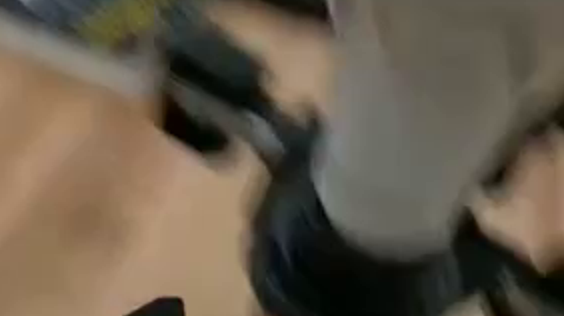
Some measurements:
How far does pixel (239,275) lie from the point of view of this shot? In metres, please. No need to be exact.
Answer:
Pixel (239,275) sits about 0.39 metres away.
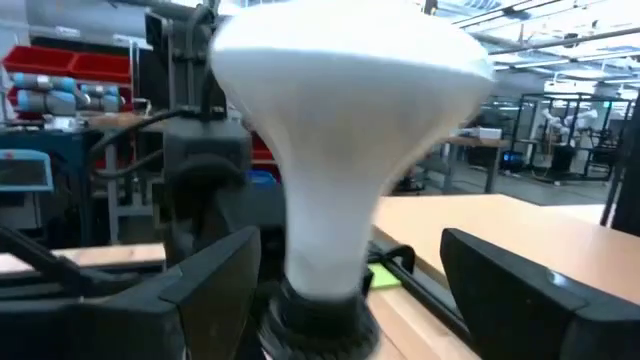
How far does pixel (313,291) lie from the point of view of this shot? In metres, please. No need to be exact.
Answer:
Pixel (313,291) sits about 0.16 metres away.
